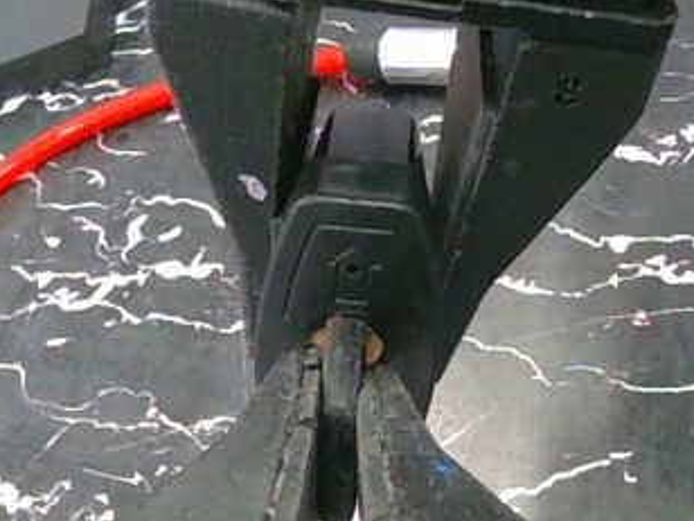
the depth at the spot at pixel x=206, y=235? Roughly is fine. Answer in a sentence. -> By my estimate, the spot at pixel x=206, y=235 is 433 mm from the camera.
What is the depth value of the spot at pixel x=487, y=420? Roughly is fine. Answer in a sentence. -> Relative to the camera, the spot at pixel x=487, y=420 sits at a depth of 335 mm.
Which one is closer to the lens, the spot at pixel x=481, y=143 or the spot at pixel x=668, y=228, in this image? Answer in a sentence. -> Of the two, the spot at pixel x=481, y=143 and the spot at pixel x=668, y=228, the one nearest the camera is the spot at pixel x=481, y=143.
Where along the depth axis is the spot at pixel x=242, y=138, counting from the camera? Roughly is fine. Answer in a sentence. -> The distance from the camera to the spot at pixel x=242, y=138 is 155 mm.
When you look at this picture and think about how far things are from the camera, which would you say is nearer, the spot at pixel x=408, y=413 or the spot at pixel x=215, y=84? Answer in a sentence. -> Between the spot at pixel x=408, y=413 and the spot at pixel x=215, y=84, the one more in the foreground is the spot at pixel x=408, y=413.
